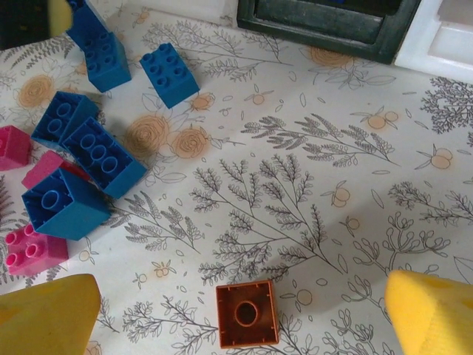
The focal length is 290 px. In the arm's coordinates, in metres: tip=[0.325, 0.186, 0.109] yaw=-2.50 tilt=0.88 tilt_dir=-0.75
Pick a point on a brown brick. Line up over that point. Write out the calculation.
Brown brick: pixel (247, 313)
Spot straight below the gripper: (268, 294)
Offset right in the picture: about -0.013 m
Offset up in the picture: about -0.009 m
Picture right, in the arm's axes = (cos(yaw), sin(yaw)) = (cos(-2.50), sin(-2.50)) = (-0.801, -0.598)
Picture up, in the arm's axes = (-sin(yaw), cos(yaw)) = (0.598, -0.801)
Move = offset right * picture right + offset up * picture up = -0.013 * (-0.801, -0.598) + (-0.009) * (0.598, -0.801) = (0.005, 0.015) m
Goal = tip + move = (0.325, 0.186) + (0.005, 0.015) = (0.330, 0.201) m
Length of the move = sqrt(0.005^2 + 0.015^2) = 0.016 m
Lined up before the move (within 0.02 m)? 0.016 < 0.02, so yes
